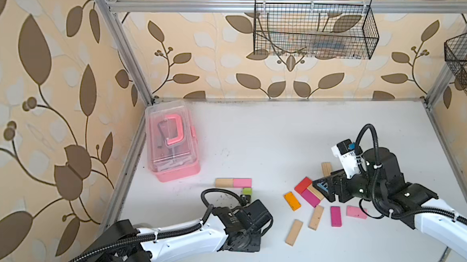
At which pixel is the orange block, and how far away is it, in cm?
(294, 205), 93.2 cm
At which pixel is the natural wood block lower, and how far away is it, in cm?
(296, 226), 89.0 cm
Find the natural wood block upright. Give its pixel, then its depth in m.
(317, 212), 0.917 m
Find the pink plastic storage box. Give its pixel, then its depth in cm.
(172, 137), 96.0 cm
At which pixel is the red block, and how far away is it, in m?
(300, 187), 0.968 m
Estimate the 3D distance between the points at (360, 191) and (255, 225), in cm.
25.9
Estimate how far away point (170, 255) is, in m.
0.488
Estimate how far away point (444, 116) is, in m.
1.195
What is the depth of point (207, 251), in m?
0.574
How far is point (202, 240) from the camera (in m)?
0.543
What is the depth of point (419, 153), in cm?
106.5
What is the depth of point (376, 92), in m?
1.238
